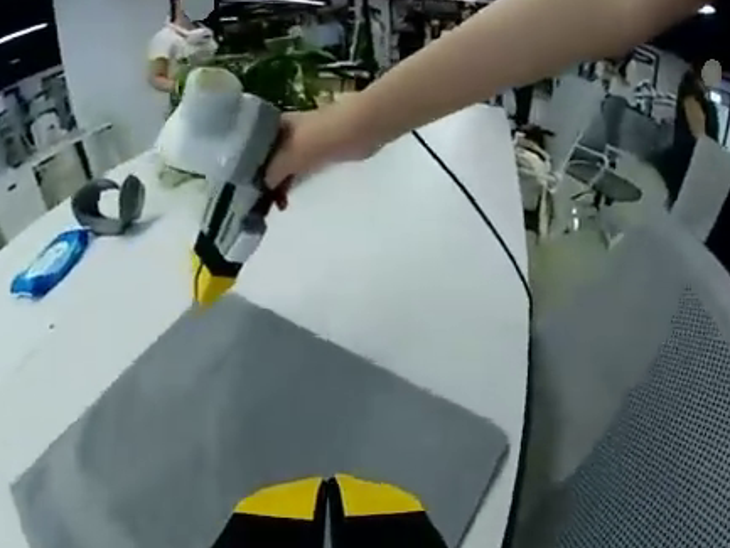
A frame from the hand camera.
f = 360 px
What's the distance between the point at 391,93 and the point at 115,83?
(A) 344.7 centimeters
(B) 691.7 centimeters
A
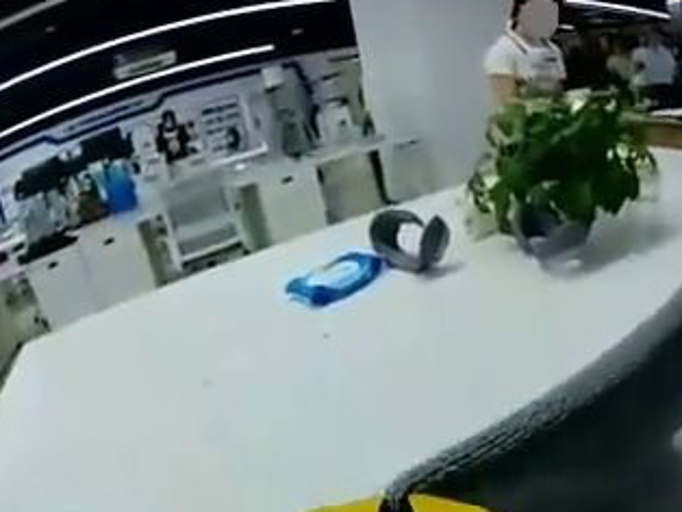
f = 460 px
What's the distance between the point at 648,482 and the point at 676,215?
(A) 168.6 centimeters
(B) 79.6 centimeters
B
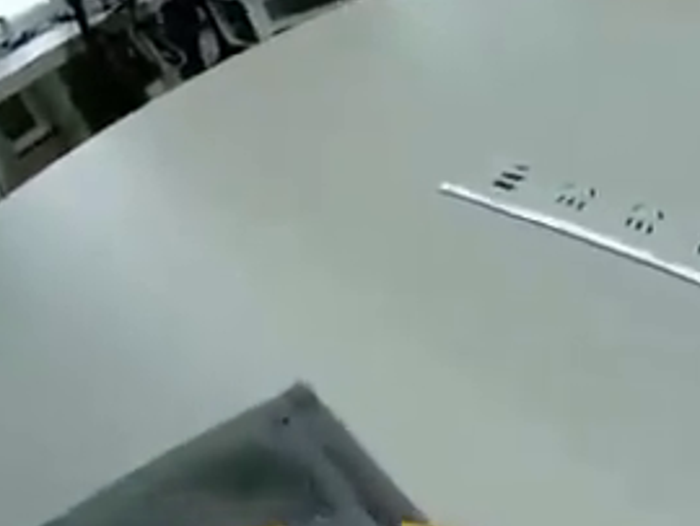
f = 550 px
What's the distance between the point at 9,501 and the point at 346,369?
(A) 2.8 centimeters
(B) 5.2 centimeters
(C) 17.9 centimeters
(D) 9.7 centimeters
C
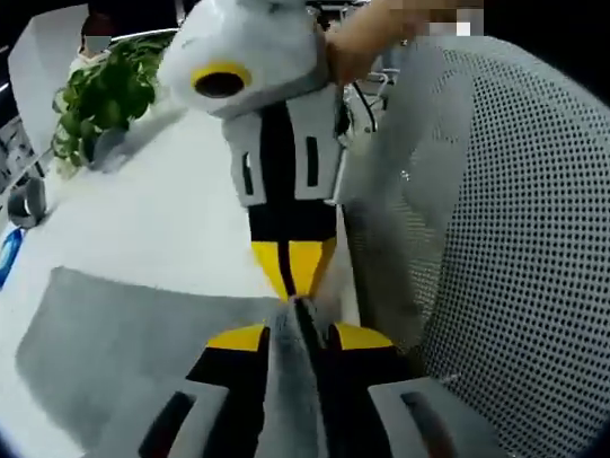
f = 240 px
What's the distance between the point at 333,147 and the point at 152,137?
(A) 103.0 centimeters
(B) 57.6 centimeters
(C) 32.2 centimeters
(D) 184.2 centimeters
B
